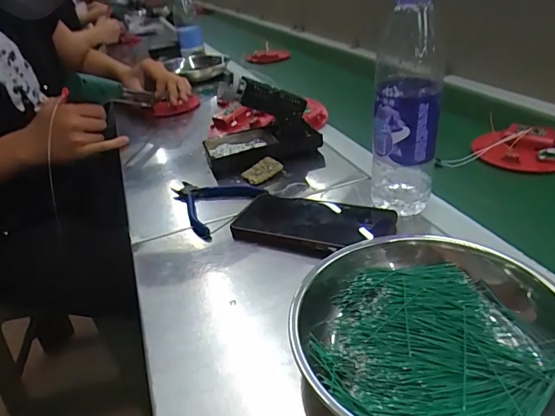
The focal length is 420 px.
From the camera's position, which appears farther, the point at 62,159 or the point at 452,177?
the point at 62,159

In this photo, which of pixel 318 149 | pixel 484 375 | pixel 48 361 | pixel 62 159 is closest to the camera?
pixel 484 375

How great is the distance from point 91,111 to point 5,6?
12.54 inches

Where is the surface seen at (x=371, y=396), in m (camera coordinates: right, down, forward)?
(0.058, 0.116, 0.256)

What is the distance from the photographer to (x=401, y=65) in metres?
0.430

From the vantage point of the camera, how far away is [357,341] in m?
0.292

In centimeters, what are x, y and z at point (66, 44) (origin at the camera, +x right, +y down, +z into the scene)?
(-54.6, -42.2, 107.9)

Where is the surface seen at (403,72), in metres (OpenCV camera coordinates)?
(0.131, -0.141, 0.434)

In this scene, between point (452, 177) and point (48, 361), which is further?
point (48, 361)

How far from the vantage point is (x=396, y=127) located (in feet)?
1.331

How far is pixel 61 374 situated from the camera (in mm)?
1168

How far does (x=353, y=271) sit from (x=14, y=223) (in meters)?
0.617

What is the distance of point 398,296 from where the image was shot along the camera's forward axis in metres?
0.318

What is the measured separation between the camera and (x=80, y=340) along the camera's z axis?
1.350m

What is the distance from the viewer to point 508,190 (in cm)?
52.0

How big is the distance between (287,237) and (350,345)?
0.498 feet

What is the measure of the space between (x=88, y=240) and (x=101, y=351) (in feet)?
2.415

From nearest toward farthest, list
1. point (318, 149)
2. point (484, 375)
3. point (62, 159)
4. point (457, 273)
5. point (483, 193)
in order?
point (484, 375) < point (457, 273) < point (483, 193) < point (318, 149) < point (62, 159)

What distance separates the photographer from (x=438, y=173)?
560mm

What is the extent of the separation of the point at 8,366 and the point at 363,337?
100.2 centimetres

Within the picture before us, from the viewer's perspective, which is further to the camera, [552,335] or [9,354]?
[9,354]

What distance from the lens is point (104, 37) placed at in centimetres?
186.1

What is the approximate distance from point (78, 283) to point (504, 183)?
0.703 m
